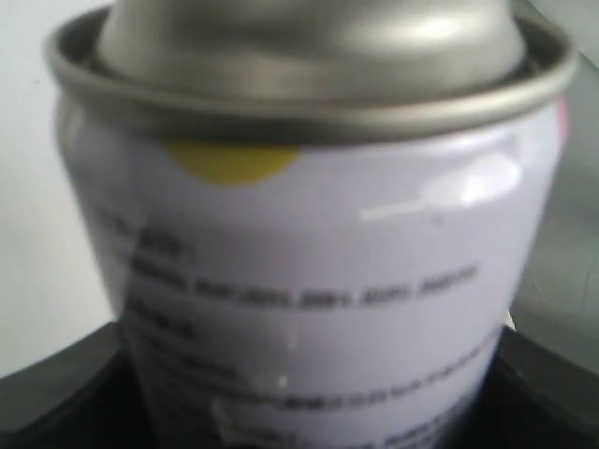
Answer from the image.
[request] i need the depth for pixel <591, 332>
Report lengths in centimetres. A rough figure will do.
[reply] 77 cm or so.
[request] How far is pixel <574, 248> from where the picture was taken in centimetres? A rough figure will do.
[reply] Depth: 72 cm.
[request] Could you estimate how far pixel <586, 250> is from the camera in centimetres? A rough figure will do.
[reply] It's about 71 cm away.
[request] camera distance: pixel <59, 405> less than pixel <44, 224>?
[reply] yes
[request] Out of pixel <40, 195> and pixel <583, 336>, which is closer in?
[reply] I'd say pixel <40, 195>.
